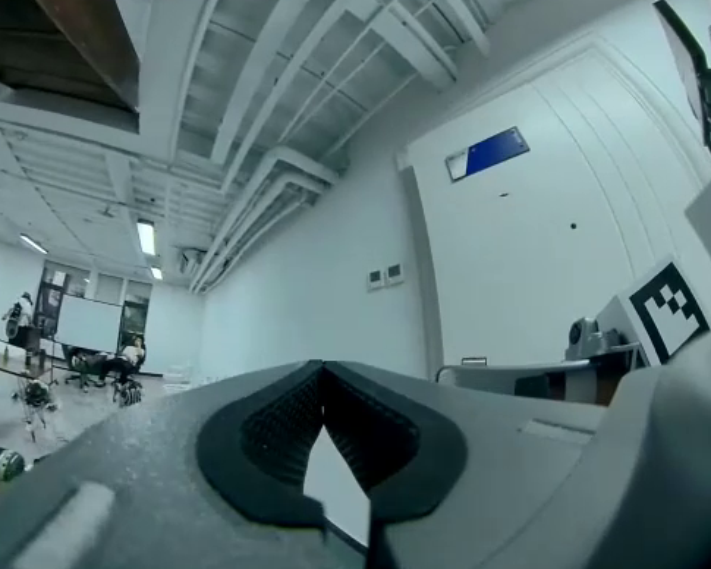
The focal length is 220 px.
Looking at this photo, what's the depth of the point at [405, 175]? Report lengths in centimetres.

95.7 centimetres

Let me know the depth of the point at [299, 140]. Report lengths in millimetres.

1264 millimetres

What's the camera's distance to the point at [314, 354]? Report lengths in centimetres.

126.5 centimetres

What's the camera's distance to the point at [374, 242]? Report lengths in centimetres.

105.9 centimetres

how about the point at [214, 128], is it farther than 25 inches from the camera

Yes

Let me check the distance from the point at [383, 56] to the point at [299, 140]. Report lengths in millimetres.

750 millimetres

